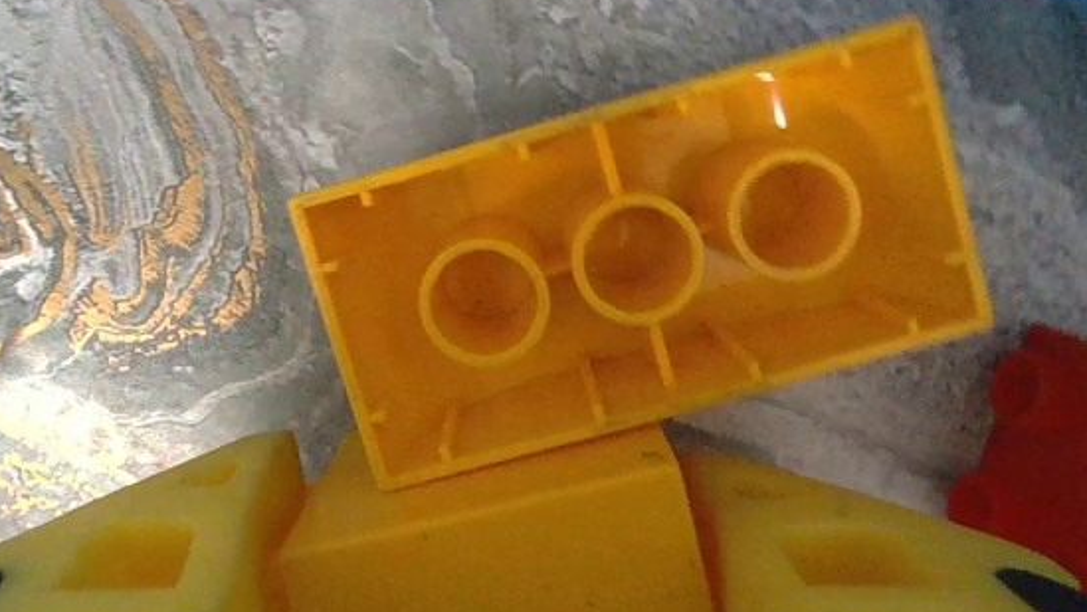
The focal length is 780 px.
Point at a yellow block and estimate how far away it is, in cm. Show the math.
Location: (557, 557)
Endpoints: (286, 546), (695, 546)
Span in pixels = 695 - 286 = 409 px
True span ≈ 3.6 cm
Distance = focal length × true span / span in pixels = 780 × 3.6 / 409 = 6.9 cm
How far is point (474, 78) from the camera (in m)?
0.098
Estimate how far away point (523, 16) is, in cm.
9.7
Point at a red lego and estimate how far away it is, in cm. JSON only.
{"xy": [1046, 488], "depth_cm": 8.6}
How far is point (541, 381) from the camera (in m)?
0.087
